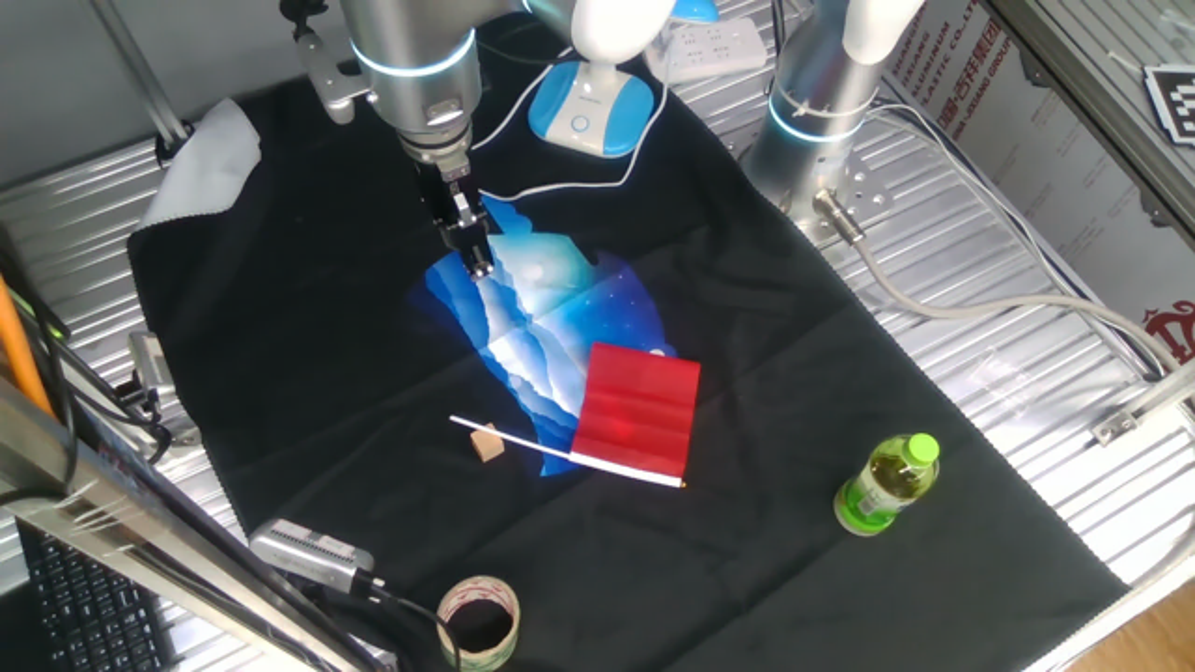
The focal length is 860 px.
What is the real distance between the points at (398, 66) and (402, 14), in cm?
5.3
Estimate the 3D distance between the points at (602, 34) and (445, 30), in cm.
12.6
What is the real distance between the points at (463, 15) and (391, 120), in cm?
12.0
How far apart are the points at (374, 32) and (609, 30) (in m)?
0.178
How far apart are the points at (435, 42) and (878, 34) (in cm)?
51.4
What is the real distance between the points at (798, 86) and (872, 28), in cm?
13.0
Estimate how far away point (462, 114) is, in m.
0.749
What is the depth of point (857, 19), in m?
0.900
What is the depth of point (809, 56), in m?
0.992
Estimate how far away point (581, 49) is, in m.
0.649
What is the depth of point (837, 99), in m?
1.022
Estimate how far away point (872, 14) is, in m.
0.892
